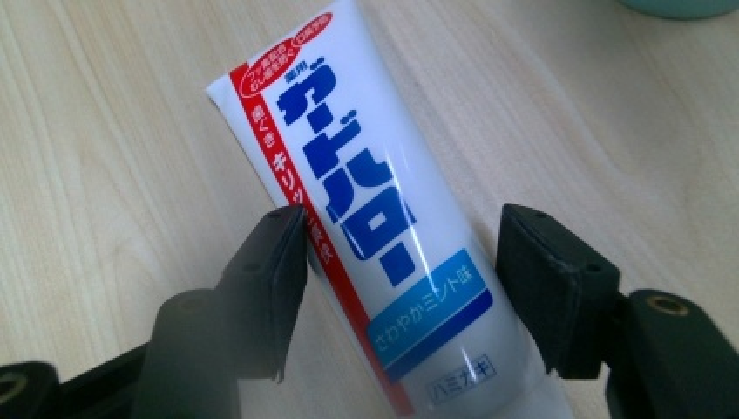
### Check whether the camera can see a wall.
no

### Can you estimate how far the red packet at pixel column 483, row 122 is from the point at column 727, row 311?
can't see any red packet

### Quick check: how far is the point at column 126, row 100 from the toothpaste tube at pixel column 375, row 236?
12 centimeters

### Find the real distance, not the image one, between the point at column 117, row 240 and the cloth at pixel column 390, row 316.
can't see any cloth

